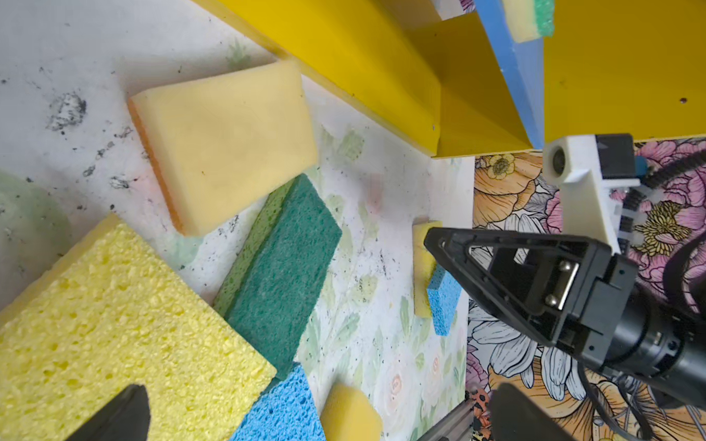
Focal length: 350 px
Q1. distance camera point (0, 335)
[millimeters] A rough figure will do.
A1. 109

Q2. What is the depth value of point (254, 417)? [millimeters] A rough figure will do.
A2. 218

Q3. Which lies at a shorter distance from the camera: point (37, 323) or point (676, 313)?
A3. point (37, 323)

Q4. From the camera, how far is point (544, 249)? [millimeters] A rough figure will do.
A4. 231

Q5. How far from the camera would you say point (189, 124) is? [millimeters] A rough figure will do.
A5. 167

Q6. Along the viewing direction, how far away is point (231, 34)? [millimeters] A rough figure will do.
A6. 212

